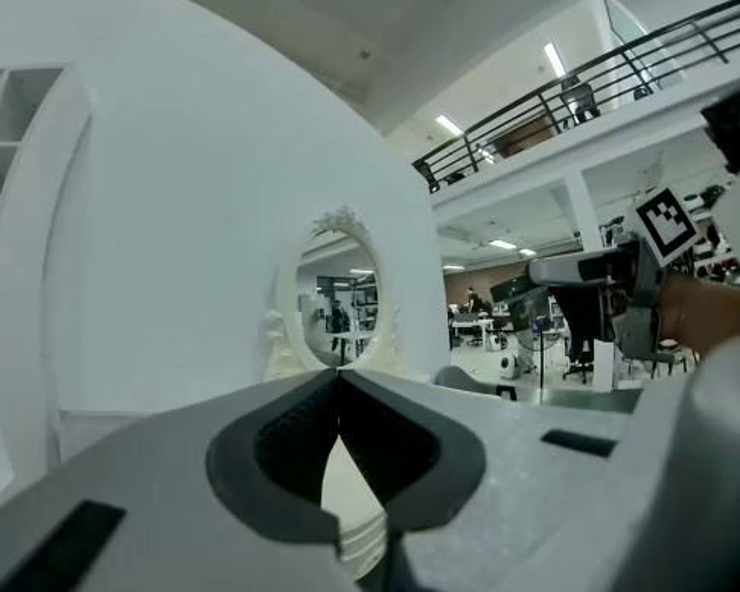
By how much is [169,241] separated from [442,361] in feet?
4.867

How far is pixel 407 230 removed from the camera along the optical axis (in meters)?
1.314

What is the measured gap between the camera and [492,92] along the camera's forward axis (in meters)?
3.278

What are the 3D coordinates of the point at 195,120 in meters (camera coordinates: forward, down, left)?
(0.572, -0.671, 0.663)

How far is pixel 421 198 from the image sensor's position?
1468 millimetres

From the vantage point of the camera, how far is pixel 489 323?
543.8cm

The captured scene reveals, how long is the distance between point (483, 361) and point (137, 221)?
5.268 meters

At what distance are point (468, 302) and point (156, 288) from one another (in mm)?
6668

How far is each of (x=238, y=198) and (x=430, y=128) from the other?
5.544m

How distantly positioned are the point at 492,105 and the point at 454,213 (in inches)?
112.75

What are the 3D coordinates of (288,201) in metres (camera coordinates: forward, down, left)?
(0.840, -0.383, 0.327)

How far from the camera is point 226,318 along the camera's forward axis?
0.676 metres

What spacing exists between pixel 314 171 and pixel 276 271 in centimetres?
51.2

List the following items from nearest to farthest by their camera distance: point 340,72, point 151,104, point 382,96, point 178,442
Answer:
point 178,442 → point 151,104 → point 340,72 → point 382,96

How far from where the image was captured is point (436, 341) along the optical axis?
4.510ft

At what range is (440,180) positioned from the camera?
3.507 m

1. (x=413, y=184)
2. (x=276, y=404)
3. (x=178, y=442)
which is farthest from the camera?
(x=413, y=184)

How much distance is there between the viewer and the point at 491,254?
582.8cm

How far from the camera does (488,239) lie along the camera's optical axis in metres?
4.939

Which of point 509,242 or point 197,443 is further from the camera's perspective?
point 509,242

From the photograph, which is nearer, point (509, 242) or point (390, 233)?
point (390, 233)

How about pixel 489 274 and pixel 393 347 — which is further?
pixel 489 274

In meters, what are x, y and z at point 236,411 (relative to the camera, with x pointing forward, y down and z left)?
(0.070, 0.043, 0.045)
